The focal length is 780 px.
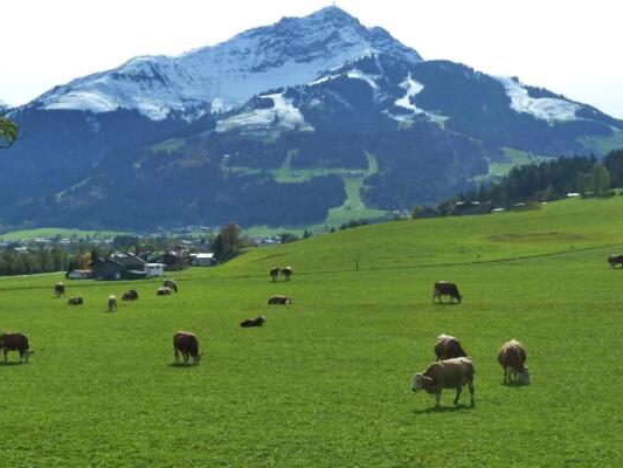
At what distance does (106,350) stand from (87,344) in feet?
10.4

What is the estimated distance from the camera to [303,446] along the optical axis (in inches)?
871

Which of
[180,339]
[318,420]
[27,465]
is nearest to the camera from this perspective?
[27,465]

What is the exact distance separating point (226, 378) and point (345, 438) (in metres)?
11.0

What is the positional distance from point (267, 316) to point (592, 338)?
77.8ft

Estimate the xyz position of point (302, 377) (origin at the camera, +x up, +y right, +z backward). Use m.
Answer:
(-5.97, -0.39, -32.41)

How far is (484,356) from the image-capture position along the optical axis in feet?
119

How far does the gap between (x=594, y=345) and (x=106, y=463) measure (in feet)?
83.9

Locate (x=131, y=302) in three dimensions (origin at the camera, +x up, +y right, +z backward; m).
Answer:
(-6.61, -17.40, -75.44)

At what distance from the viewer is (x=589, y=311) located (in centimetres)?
4966

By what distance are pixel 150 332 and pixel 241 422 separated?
84.4ft

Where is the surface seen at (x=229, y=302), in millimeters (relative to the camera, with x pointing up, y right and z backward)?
(-5920, -7078, -67420)

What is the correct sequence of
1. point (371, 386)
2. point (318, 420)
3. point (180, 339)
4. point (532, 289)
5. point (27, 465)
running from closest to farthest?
point (27, 465), point (318, 420), point (371, 386), point (180, 339), point (532, 289)

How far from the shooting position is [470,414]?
83.0 feet

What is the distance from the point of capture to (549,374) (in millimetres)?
31349

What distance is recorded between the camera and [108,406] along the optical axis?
27.7 m

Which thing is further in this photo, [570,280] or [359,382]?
[570,280]

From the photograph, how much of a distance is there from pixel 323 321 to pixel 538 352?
18.0m

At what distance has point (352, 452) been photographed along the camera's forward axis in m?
21.4

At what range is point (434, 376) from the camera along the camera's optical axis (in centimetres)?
2725

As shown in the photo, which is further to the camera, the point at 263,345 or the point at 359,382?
the point at 263,345

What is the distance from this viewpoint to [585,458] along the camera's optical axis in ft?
67.1

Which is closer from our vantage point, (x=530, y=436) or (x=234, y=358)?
(x=530, y=436)
